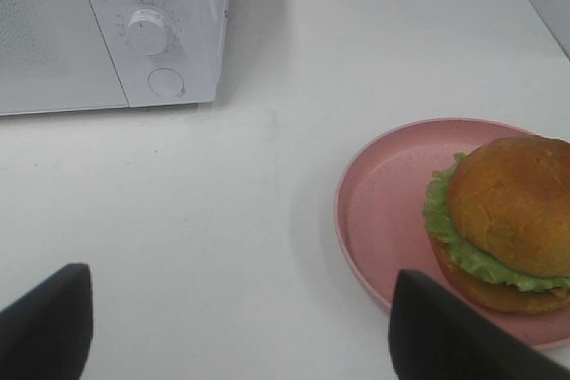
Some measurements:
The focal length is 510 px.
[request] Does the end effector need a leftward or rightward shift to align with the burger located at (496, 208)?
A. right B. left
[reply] A.
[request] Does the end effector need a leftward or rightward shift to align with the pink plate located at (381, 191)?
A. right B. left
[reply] A.
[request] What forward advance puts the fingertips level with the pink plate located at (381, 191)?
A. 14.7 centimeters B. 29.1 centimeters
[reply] B.
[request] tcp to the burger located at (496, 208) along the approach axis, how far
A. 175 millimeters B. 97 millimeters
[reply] A.
